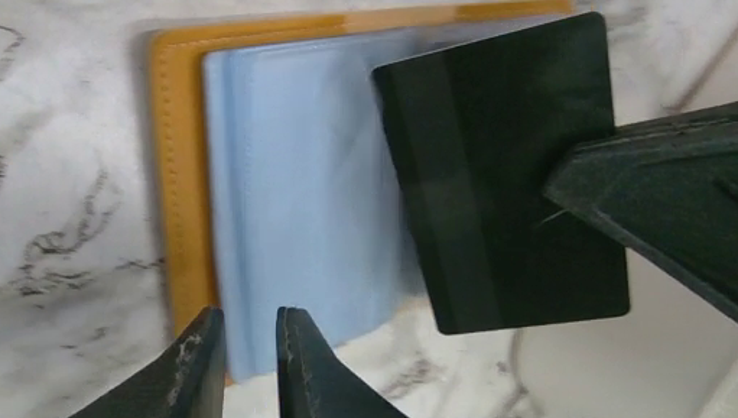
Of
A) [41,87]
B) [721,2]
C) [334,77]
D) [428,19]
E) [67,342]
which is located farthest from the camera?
[721,2]

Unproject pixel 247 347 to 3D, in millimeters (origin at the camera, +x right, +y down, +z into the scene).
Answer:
(-35, 40, 175)

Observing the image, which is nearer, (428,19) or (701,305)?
(428,19)

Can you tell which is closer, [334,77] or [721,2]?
[334,77]

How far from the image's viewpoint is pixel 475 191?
6.75 inches

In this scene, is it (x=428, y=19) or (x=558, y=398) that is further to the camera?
(x=558, y=398)

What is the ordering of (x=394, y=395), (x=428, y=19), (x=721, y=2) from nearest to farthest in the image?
(x=428, y=19), (x=394, y=395), (x=721, y=2)

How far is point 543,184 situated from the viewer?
16.8 cm

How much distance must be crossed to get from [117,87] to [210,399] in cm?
7.9

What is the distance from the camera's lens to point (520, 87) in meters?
0.161

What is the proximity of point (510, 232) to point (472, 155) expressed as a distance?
0.024 m

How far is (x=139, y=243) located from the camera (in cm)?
15.5

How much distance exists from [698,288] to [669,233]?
1.6 cm

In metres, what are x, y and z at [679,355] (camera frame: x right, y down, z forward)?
(0.113, 0.054, 0.243)

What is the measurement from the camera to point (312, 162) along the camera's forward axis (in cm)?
17.3

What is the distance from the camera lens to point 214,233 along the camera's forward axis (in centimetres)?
16.1

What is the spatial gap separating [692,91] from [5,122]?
303 millimetres

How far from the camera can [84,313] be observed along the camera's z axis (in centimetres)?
15.1

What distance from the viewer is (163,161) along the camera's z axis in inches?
5.85

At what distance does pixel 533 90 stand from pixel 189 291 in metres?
0.102

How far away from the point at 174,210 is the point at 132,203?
1.1 centimetres

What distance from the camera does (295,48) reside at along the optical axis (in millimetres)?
161

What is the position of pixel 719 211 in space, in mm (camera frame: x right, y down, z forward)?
(79, 1, 154)
